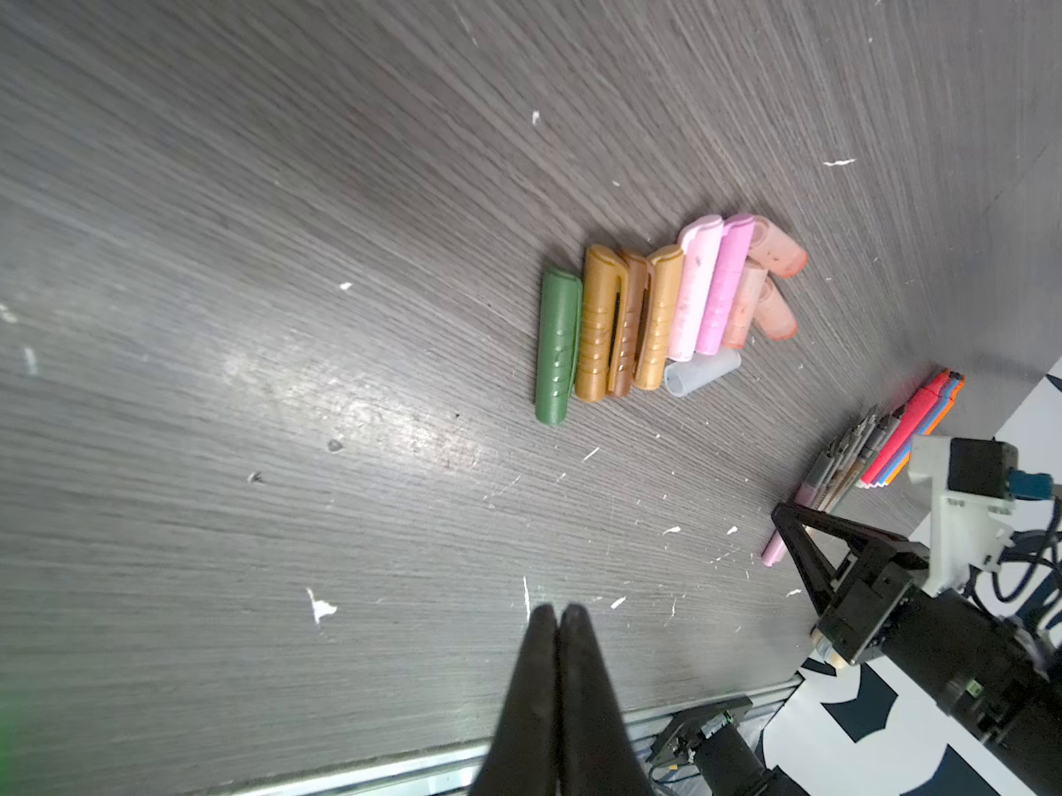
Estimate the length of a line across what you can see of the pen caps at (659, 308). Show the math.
True span ≈ 5.8 cm
Opposite edges: (651, 390), (666, 246)
Span in the image = √((666 − 651)² + (390 − 246)²) = 145 px
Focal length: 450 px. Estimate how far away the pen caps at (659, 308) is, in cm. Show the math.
Depth = focal length × true span / span in the image = 450 × 5.8 / 145 = 18.0 cm
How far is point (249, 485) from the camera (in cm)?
14.3
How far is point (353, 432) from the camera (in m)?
0.15
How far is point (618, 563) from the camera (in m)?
0.28
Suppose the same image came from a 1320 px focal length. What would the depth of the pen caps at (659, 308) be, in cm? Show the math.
Depth = focal length × true span / span in the image = 1320 × 5.8 / 145 = 52.8 cm
